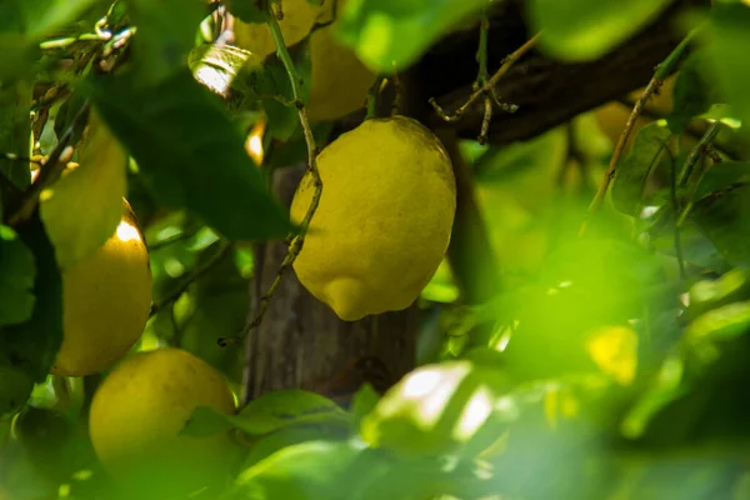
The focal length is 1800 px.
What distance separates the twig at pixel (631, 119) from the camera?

Depth: 87.6 cm.

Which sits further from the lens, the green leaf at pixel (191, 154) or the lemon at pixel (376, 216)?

The lemon sits farther back.

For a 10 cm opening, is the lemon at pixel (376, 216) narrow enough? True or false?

true

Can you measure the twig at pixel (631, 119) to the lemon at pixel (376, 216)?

They're about 15.6 cm apart.

